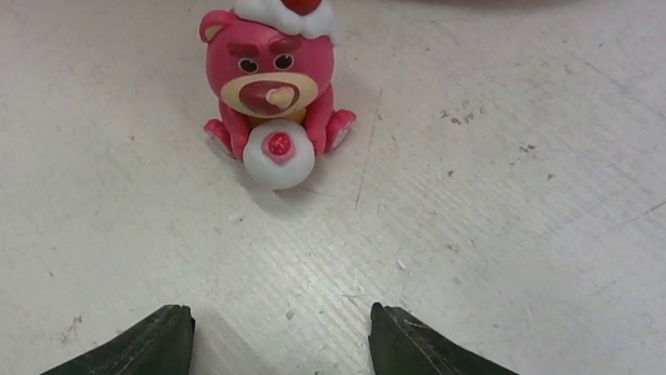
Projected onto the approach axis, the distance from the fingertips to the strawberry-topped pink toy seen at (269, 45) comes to 3.8 centimeters.
